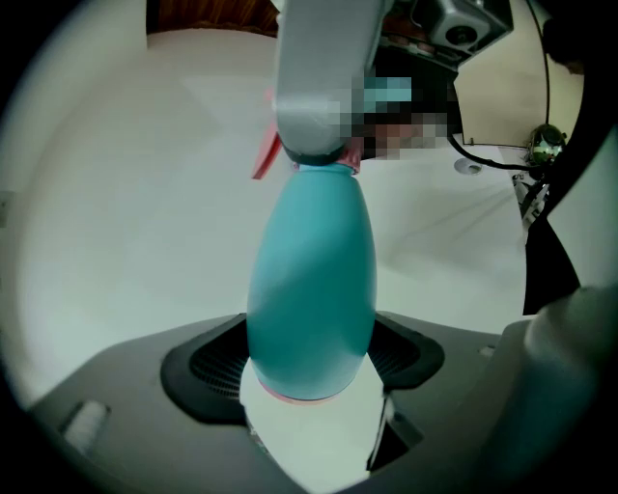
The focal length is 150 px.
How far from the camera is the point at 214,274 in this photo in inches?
39.01

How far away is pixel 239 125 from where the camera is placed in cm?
88.3

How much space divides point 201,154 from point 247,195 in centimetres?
45.4

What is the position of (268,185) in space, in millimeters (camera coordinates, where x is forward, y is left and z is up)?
(1143, 336, 501)

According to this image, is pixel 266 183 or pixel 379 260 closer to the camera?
pixel 379 260

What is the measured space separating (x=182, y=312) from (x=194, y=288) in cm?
23.3

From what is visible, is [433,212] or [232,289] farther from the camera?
[232,289]

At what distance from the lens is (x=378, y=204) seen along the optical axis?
0.320 m

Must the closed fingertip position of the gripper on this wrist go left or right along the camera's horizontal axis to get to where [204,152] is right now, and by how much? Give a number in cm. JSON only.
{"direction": "left", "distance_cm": 74.0}

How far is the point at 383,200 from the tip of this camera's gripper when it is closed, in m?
0.310

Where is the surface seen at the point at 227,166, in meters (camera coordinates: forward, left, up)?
(0.907, 0.598, 0.581)

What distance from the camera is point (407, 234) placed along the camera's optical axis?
0.784 ft

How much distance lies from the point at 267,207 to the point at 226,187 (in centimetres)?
36.7

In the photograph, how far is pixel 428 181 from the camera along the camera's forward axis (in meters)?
0.257

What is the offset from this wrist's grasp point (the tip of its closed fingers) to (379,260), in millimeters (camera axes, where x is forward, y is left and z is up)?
(142, -121, 26)

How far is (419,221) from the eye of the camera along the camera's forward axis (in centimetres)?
23.5

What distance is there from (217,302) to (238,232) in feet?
1.992

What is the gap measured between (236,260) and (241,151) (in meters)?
0.861

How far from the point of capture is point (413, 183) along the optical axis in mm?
281

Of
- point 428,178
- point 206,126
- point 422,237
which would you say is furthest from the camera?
point 206,126

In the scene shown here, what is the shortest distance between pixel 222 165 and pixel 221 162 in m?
0.023

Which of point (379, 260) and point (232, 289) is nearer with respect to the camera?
point (379, 260)

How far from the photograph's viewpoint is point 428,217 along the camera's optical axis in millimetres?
227

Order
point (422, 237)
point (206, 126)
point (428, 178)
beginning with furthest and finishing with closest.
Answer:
point (206, 126) > point (428, 178) > point (422, 237)

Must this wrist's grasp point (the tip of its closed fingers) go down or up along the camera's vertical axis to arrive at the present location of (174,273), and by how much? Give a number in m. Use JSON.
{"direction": "down", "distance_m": 0.145}

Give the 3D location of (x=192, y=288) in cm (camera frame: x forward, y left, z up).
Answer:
(89.2, 86.9, -31.9)

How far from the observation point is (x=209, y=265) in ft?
3.138
